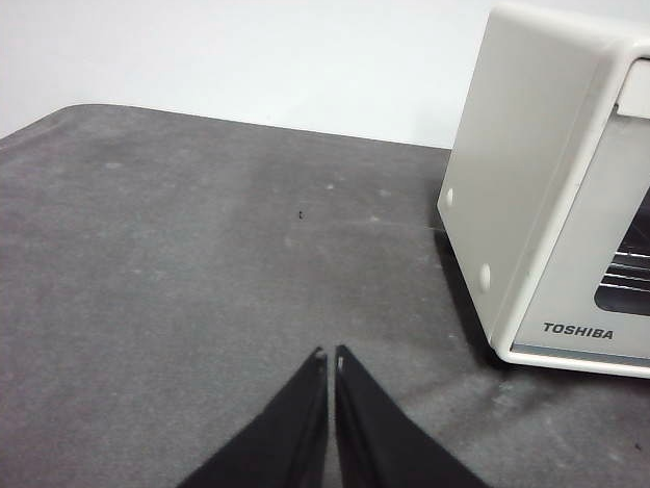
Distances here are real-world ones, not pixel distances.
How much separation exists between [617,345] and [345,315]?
0.561 ft

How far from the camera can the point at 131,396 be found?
10.21 inches

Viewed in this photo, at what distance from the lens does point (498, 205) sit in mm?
302

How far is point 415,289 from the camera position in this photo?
1.247 ft

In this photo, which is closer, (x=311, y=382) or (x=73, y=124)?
(x=311, y=382)

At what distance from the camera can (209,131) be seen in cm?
65.4

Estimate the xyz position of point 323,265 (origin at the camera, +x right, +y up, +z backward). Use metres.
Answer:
(-0.001, -0.018, -0.395)

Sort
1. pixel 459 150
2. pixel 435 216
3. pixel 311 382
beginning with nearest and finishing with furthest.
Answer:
pixel 311 382 < pixel 459 150 < pixel 435 216

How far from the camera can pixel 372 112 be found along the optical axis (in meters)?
0.69

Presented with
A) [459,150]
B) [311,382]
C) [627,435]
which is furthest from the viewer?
[459,150]

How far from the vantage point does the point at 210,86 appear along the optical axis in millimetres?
677

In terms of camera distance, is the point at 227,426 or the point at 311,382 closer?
the point at 311,382

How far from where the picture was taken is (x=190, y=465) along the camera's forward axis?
229 mm

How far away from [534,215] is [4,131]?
29.35 inches

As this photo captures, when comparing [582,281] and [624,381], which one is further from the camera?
[624,381]

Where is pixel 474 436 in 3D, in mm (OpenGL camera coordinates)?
(83, -107, -262)

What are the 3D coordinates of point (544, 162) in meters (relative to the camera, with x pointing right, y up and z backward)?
(0.114, 0.042, -0.244)

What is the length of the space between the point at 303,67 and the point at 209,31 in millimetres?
131

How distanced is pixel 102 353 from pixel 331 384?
228 millimetres

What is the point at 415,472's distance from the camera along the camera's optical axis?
0.224 ft

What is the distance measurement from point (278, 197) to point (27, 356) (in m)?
0.28

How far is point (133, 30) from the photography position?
2.102 feet

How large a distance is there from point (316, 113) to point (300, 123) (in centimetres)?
2.9
